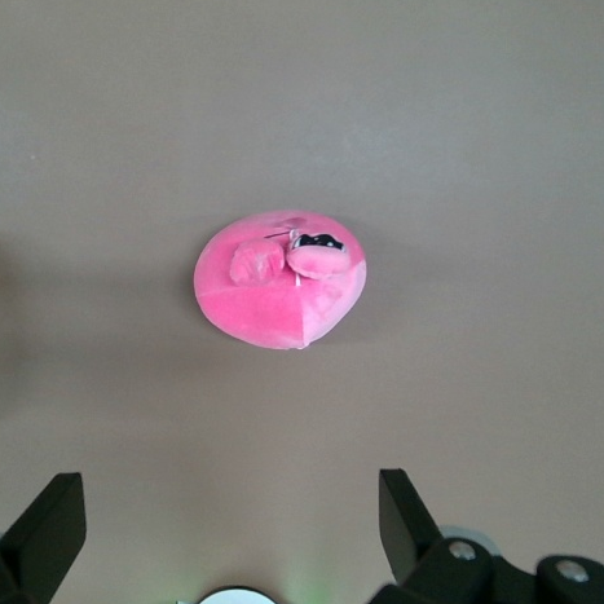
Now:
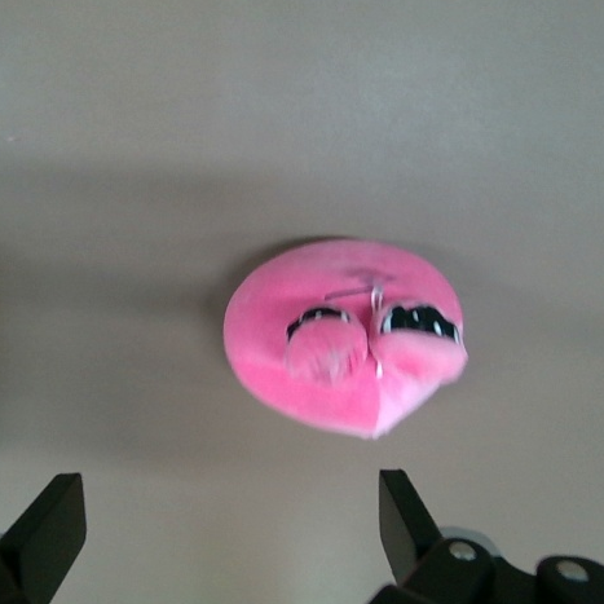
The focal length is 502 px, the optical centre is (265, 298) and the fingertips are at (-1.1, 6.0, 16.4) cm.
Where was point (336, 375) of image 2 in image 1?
[261, 270]
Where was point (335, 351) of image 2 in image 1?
[259, 253]
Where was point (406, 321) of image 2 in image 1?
[309, 241]
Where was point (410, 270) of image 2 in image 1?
[320, 222]
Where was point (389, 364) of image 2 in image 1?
[298, 267]
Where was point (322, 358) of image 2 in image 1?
[252, 260]
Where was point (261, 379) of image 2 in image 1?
[221, 304]
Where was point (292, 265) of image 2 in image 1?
[238, 225]
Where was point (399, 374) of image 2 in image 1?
[306, 275]
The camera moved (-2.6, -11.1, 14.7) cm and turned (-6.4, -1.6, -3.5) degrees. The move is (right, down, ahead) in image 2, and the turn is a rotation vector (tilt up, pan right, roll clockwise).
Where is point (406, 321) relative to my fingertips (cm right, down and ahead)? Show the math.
In image 1: (309, 241)
Lens distortion: small
With the camera's turn undone = (309, 241) rotated by (6.4, 1.6, 3.5) degrees = (329, 186)
Parallax in y = 186 - 321 = -135 px
Pixels from centre = 186 - 298 = -112 px
Depth = (focal length * move down - pixels from centre * move ahead) / parallax = (502 * (-11.1) - (-112) * 14.7) / (-135) = (-5572.2 - (-1646.4)) / (-135) = -3925.8 / (-135) = 29.1 cm
Right of the camera = (x - centre x) * depth / focal length = (406 - 265) * 29.1 / 502 = 8.2 cm
Down from the camera = (y - centre y) * depth / focal length = (321 - 298) * 29.1 / 502 = 1.3 cm
Offset = (right, down, depth) - fingertips = (8.2, 1.3, 29.1) - (-1.1, 6.0, 16.4) = (9.3, -4.7, 12.7) cm
Between the fingers? no
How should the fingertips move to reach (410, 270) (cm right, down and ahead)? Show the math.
In image 1: (320, 222)
Lens distortion: small
With the camera's turn undone = (320, 222) rotated by (6.4, 1.6, 3.5) degrees = (342, 167)
Parallax in y = 167 - 270 = -103 px
Pixels from centre = 167 - 298 = -131 px
Depth = (focal length * move down - pixels from centre * move ahead) / parallax = (502 * (-11.1) - (-131) * 14.7) / (-103) = (-5572.2 - (-1925.7)) / (-103) = -3646.5 / (-103) = 35.4 cm
Right of the camera = (x - centre x) * depth / focal length = (410 - 265) * 35.4 / 502 = 10.2 cm
Down from the camera = (y - centre y) * depth / focal length = (270 - 298) * 35.4 / 502 = -2.0 cm
Offset = (right, down, depth) - fingertips = (10.2, -2.0, 35.4) - (-1.1, 6.0, 16.4) = (11.3, -8.0, 19.0) cm
Between the fingers? no
